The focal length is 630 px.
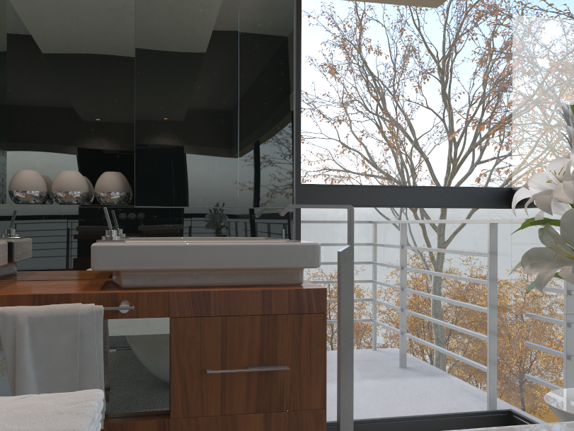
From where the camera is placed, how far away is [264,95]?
250cm

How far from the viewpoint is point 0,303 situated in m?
1.85

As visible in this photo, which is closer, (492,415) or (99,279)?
(99,279)

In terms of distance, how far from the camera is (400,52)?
526 centimetres

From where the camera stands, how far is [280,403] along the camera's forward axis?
6.66ft

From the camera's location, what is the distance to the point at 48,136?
2535 mm

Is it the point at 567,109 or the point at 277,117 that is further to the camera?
the point at 277,117

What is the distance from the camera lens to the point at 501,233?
210 inches

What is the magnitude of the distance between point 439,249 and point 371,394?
198 centimetres

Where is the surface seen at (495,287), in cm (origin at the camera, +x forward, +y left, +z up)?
(755, -252, -87)

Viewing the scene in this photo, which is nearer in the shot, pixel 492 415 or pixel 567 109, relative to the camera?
pixel 567 109

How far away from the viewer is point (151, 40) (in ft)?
7.86

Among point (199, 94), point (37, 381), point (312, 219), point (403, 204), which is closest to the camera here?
point (37, 381)

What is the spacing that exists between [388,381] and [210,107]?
6.03 m

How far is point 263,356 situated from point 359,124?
3.44 m

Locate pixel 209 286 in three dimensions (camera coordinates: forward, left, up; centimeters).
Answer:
(210, 26, -24)

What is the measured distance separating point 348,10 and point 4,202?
358cm

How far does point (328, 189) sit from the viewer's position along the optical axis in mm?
2578

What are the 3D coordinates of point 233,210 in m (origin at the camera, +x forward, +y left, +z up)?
(2.47, 0.21, 0.02)

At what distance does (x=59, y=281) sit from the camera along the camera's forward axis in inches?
90.0

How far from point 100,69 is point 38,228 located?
0.71m

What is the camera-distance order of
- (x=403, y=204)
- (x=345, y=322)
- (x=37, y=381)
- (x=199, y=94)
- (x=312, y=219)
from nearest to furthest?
(x=37, y=381) < (x=345, y=322) < (x=199, y=94) < (x=403, y=204) < (x=312, y=219)

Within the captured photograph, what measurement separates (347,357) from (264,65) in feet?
3.87
